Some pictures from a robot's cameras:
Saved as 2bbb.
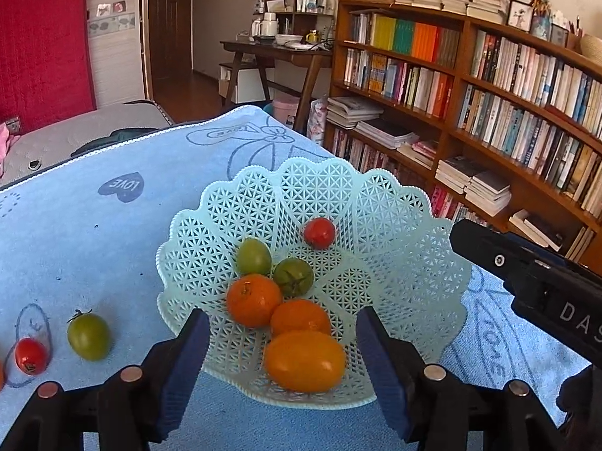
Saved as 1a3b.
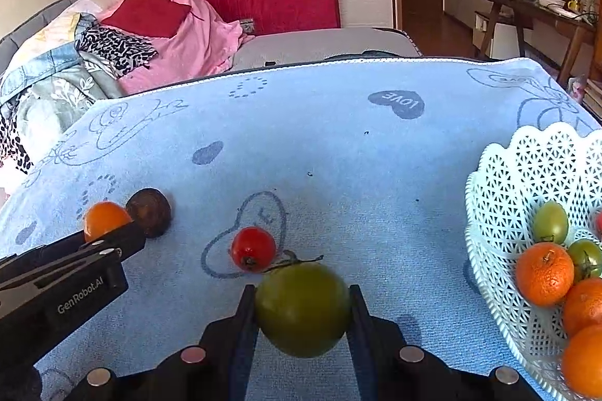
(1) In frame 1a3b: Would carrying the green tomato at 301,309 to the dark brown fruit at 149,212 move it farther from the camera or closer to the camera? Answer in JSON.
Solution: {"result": "farther"}
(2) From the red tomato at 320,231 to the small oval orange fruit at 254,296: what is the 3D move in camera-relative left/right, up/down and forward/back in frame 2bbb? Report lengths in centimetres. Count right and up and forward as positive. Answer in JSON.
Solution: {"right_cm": -5.1, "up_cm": -4.4, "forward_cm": -6.2}
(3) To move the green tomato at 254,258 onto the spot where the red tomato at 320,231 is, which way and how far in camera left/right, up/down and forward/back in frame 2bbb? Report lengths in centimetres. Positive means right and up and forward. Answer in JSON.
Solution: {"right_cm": 5.4, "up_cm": 2.1, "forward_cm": 2.4}
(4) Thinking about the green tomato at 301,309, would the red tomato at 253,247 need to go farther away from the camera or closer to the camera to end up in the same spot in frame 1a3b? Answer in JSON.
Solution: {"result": "closer"}
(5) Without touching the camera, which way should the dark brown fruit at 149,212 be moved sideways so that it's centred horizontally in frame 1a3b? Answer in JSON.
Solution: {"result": "right"}
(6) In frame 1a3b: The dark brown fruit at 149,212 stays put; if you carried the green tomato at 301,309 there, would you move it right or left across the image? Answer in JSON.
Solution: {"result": "left"}
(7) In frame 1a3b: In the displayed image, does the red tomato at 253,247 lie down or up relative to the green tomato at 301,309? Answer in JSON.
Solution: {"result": "up"}
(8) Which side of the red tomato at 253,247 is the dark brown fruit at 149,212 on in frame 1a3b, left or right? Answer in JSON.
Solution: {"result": "left"}
